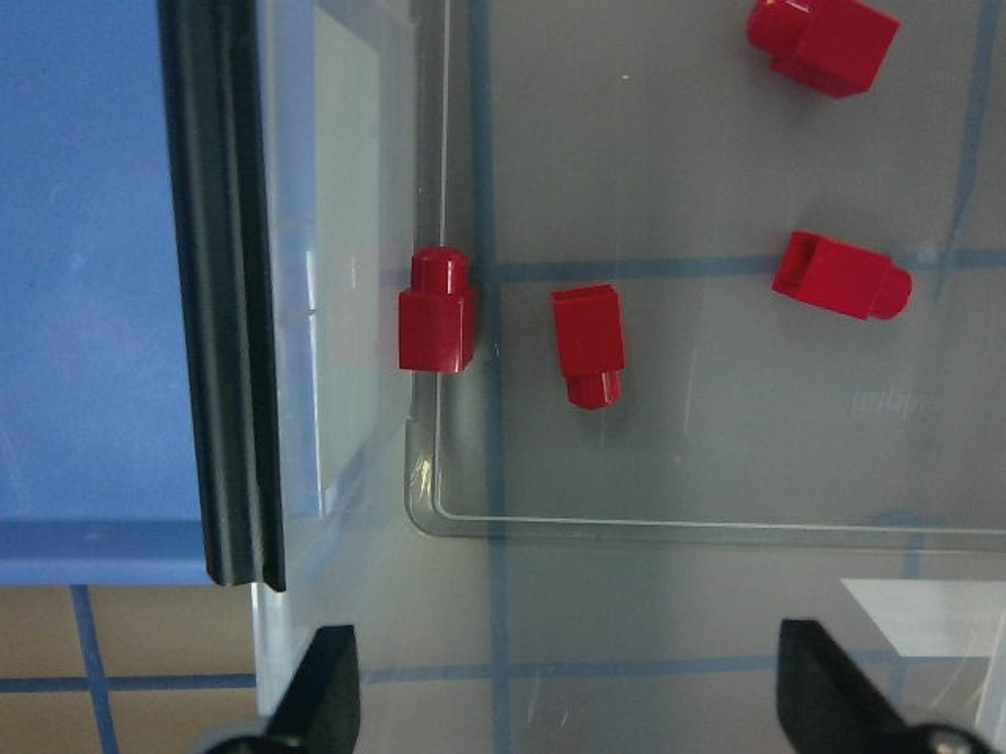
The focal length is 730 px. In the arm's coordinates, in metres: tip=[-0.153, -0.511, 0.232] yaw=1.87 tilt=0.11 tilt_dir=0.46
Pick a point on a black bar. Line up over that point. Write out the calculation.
Black bar: pixel (208, 35)
Spot straight below the gripper: (524, 391)
Error right in the picture ≈ -0.079 m
Error up in the picture ≈ 0.136 m
Picture right, in the arm's axes = (cos(yaw), sin(yaw)) = (cos(1.87), sin(1.87)) = (-0.295, 0.956)
Picture up, in the arm's axes = (-sin(yaw), cos(yaw)) = (-0.956, -0.295)
Move = error right · picture right + error up · picture up = -0.079 · (-0.295, 0.956) + 0.136 · (-0.956, -0.295) = (-0.107, -0.116) m
Target = tip + move = (-0.153, -0.511) + (-0.107, -0.116) = (-0.260, -0.627) m
Distance to move = √((-0.107)² + (-0.116)²) = 0.158 m
Already lined up (within 0.02 m)? 0.158 ≥ 0.02, so no
